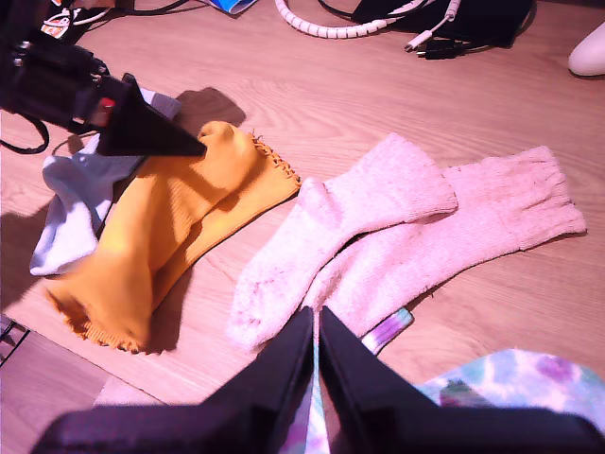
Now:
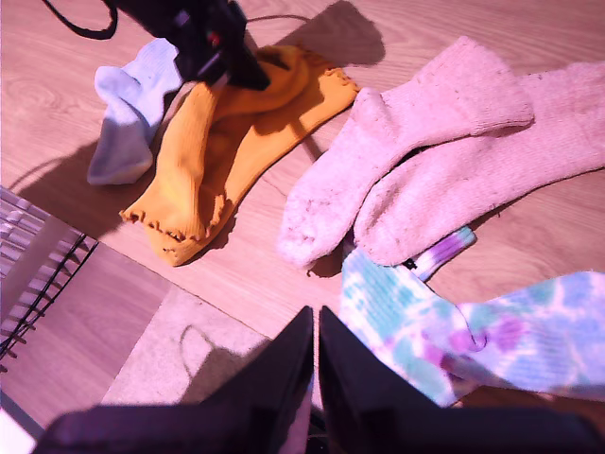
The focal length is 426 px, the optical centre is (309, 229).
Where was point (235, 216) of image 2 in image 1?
[184, 302]
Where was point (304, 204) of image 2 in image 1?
[252, 287]
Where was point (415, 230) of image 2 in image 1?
[357, 313]
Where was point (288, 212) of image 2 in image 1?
[238, 295]
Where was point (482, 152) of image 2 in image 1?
[413, 238]
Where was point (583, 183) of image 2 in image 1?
[503, 265]
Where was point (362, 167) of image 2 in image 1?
[306, 253]
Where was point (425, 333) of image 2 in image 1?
hidden
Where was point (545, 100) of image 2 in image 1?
[465, 191]
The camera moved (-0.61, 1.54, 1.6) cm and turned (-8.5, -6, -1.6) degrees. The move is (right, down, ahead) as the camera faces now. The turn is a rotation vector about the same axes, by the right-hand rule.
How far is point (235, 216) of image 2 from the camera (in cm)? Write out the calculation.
In image 1: (184, 302)
Lens distortion: small
With the camera's turn undone = (184, 302) rotated by (8.5, 6, 1.6) degrees = (232, 234)
Disparity in y = 234 − 216 = 18 px
Pixels from centre = 234 − 229 = 5 px
Depth = (focal length × move down − pixels from centre × move ahead) ÷ disparity = (426 × 1.54 − 5 × 1.6) ÷ 18 = (656.04 − 8) ÷ 18 = 648.04 ÷ 18 = 36.0 cm
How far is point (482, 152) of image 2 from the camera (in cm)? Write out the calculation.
In image 1: (413, 238)
Lens distortion: small
With the camera's turn undone = (413, 238) rotated by (8.5, 6, 1.6) degrees = (463, 177)
Disparity in y = 177 − 152 = 25 px
Pixels from centre = 177 − 229 = -52 px
Depth = (focal length × move down − pixels from centre × move ahead) ÷ disparity = (426 × 1.54 − (-52) × 1.6) ÷ 25 = (656.04 − (-83.2)) ÷ 25 = 739.24 ÷ 25 = 29.6 cm
